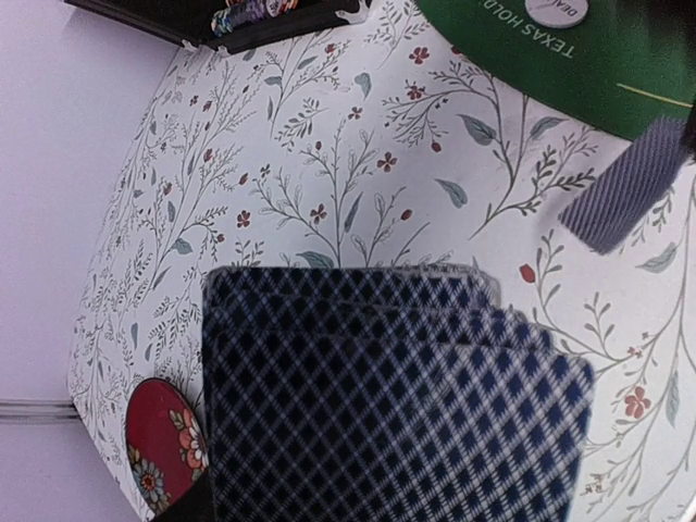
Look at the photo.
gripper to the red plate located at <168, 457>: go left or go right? left
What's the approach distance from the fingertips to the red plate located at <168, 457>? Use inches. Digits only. 4.9
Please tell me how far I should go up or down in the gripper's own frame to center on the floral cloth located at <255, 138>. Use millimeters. up by 46
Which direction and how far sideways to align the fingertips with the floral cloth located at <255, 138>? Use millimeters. left by 85
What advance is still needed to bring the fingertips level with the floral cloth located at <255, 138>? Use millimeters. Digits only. 278
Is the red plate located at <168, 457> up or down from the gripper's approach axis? down
